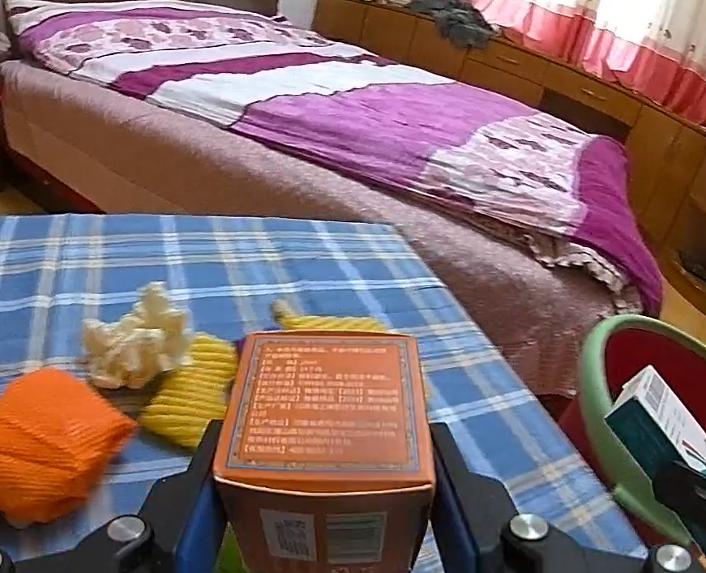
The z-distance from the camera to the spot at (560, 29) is 279cm.
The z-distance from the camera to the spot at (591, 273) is 74cm.
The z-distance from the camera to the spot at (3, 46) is 123cm.
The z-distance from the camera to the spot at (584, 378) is 36cm.
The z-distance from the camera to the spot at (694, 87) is 250cm.
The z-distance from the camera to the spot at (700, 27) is 231cm.
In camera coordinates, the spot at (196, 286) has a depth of 37cm.
